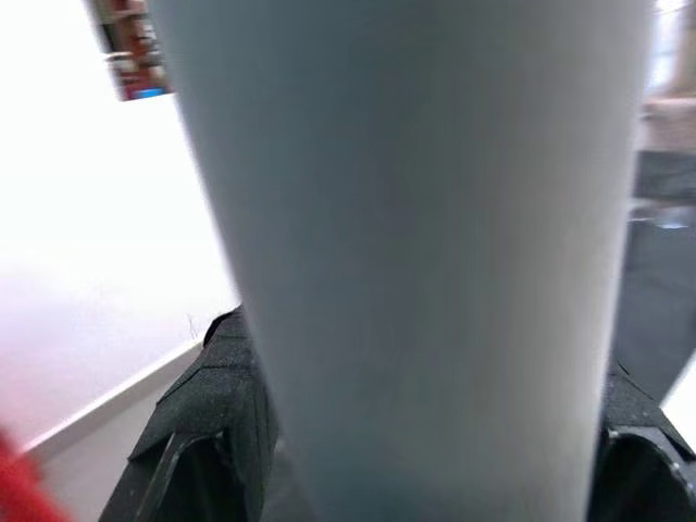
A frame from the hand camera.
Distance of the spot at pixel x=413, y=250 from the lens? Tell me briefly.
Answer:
Looks like 48 millimetres.
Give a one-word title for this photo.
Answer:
Closeup
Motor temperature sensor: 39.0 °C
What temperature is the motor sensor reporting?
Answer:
The motor temperature sensor reads 39.0 °C.
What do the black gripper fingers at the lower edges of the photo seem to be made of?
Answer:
Black plastic or rubber
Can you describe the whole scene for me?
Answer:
A large, smooth grey object fills the middle of the view, between two black gripper fingers at the lower left and lower right. Behind it on the left is a bright white surface, with a red blur in the bottom corner and some colourful items at the top. The background on the right is blurred, with dark and light areas.
